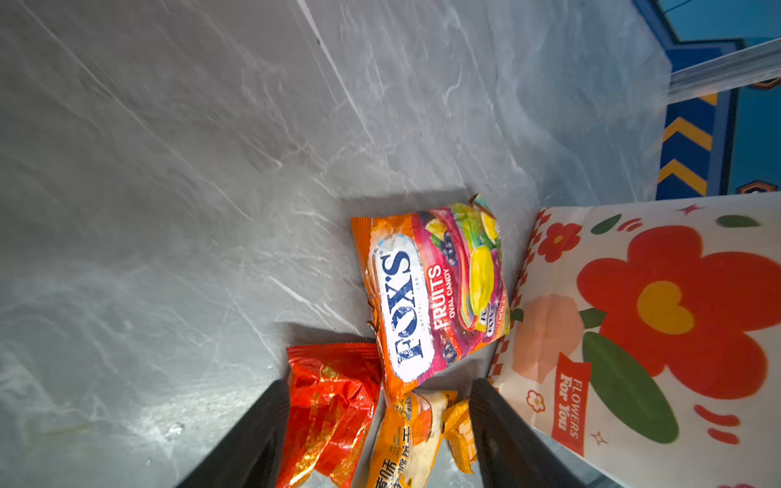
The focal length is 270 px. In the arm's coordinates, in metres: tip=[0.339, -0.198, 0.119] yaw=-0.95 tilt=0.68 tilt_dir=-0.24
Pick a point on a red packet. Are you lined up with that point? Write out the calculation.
Red packet: at (337, 371)
Going straight down, the gripper lands at: (296, 314)
Offset right in the picture ≈ 0.020 m
Offset up in the picture ≈ -0.031 m
Picture right, in the arm's axes = (cos(yaw), sin(yaw)) = (cos(-0.95), sin(-0.95)) = (0.582, -0.813)
Picture up, in the arm's axes = (-sin(yaw), cos(yaw)) = (0.813, 0.582)
Move = offset right × picture right + offset up × picture up = 0.020 × (0.582, -0.813) + (-0.031) × (0.813, 0.582) = (-0.014, -0.034) m
Target = tip + move = (0.339, -0.198) + (-0.014, -0.034) = (0.325, -0.232) m
Distance to move = √((-0.014)² + (-0.034)²) = 0.037 m
Lined up (within 0.02 m)? 0.037 ≥ 0.02, so no
